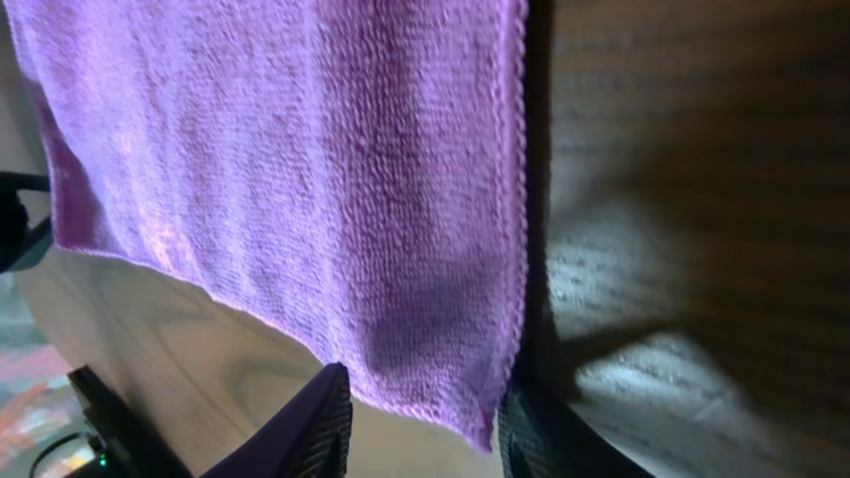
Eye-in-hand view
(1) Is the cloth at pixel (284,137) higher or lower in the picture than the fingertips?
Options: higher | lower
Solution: higher
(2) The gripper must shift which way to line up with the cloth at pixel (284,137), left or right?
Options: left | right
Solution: left
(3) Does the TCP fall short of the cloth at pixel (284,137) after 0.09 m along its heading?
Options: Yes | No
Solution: No
